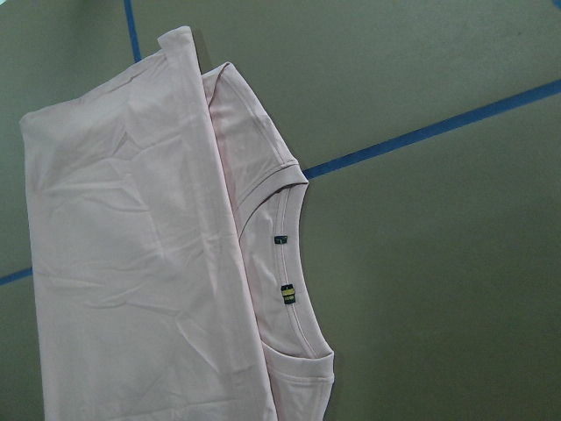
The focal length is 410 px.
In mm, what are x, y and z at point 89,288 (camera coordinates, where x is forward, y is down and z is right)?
(465, 92, -220)

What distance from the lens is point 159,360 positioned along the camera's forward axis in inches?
16.45

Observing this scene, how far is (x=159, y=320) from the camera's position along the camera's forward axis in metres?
0.423

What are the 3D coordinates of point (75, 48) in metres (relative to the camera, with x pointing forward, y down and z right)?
(0.519, -0.206, -0.264)

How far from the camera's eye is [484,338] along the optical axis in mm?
309

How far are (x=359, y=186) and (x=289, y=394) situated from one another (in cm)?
19.5

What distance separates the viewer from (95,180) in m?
0.479

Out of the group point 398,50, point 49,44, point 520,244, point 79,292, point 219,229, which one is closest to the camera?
point 520,244

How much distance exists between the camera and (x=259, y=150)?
399 mm

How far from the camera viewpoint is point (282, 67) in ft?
1.314

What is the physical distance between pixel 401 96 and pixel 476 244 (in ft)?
0.457

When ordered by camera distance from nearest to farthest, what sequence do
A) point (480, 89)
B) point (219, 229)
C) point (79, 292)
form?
point (480, 89)
point (219, 229)
point (79, 292)

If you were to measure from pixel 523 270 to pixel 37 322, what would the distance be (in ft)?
1.715

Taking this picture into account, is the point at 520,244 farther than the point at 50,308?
No

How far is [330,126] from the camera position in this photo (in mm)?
375

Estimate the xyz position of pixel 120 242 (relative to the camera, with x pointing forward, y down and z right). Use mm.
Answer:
(454, 37, -180)

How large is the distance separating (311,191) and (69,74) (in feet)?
1.202

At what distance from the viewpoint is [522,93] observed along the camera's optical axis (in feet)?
1.039

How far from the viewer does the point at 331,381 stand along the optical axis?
13.69 inches

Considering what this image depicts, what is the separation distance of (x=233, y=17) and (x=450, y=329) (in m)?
0.368

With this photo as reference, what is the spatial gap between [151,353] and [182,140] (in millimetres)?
226

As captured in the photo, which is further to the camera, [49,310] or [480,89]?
[49,310]

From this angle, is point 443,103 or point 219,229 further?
point 219,229
